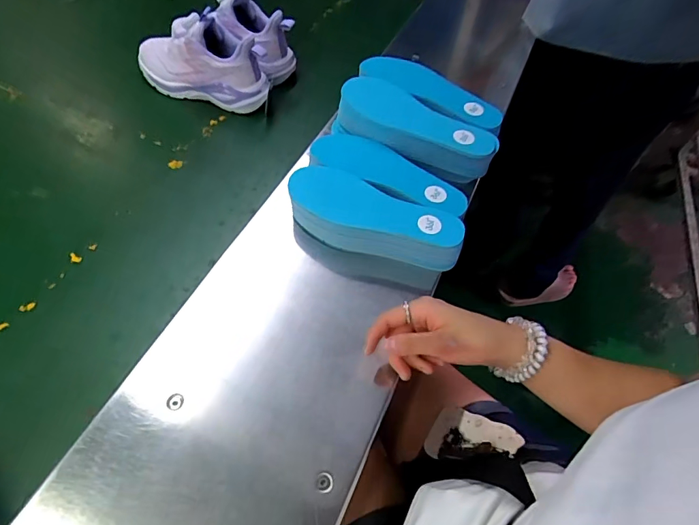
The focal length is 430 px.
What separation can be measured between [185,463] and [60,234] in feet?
1.083

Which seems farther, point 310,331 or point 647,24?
point 647,24

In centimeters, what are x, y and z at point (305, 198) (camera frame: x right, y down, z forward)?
(-4.9, -7.2, 48.5)

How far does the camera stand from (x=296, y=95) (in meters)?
0.692

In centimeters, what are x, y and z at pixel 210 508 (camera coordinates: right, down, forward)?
(-11.5, 20.3, 35.7)

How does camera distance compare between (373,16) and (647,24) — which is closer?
(647,24)

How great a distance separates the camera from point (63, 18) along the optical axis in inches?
36.00

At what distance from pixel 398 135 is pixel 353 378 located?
29.7 cm

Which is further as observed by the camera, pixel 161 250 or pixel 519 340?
pixel 161 250

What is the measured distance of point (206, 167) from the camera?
598 millimetres

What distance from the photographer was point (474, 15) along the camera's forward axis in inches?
51.43

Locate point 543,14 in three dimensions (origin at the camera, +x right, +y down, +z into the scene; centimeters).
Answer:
(34.6, -44.2, 77.0)

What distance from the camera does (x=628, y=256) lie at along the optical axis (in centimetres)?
136.4

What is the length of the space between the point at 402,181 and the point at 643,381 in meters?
0.319

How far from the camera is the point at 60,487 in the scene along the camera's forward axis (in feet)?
1.165

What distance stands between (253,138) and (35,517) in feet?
1.625

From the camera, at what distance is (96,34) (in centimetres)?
94.5

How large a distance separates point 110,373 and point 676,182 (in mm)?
1719

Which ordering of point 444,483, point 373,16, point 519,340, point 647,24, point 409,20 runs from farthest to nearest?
point 373,16 > point 409,20 > point 647,24 > point 444,483 > point 519,340

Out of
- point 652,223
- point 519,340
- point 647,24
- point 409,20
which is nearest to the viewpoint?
point 519,340

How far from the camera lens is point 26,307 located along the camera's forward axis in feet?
1.542

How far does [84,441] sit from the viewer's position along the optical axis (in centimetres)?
37.5

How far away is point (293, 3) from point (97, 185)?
28.14 inches
